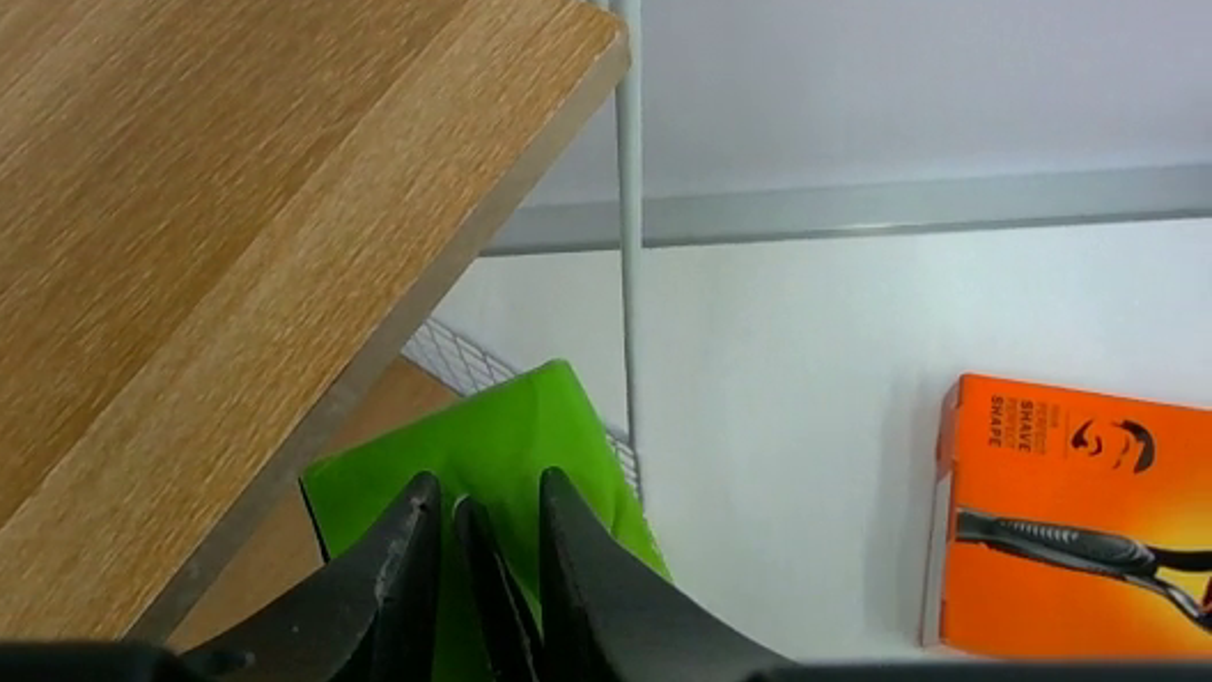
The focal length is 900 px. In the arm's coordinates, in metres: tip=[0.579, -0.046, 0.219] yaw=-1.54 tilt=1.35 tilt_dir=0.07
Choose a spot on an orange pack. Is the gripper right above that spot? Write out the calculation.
Orange pack: at (1070, 529)
Where the gripper would land: (480, 490)
Offset right in the image ≈ 0.170 m
Offset up in the image ≈ 0.038 m, after correcting for the viewing angle (in raw pixels, the point is below the landing spot)
Image right, in the arm's axes = (cos(yaw), sin(yaw)) = (cos(-1.54), sin(-1.54)) = (0.031, -1.000)
Image up, in the arm's axes = (-sin(yaw), cos(yaw)) = (1.000, 0.031)
Move = offset right * image right + offset up * image up = 0.170 * (0.031, -1.000) + 0.038 * (1.000, 0.031) = (0.043, -0.169) m
New position = tip + move = (0.579, -0.046) + (0.043, -0.169) = (0.622, -0.215) m
Length of the move = sqrt(0.043^2 + (-0.169)^2) = 0.174 m
Lined up (within 0.02 m)? 0.174 >= 0.02, so no
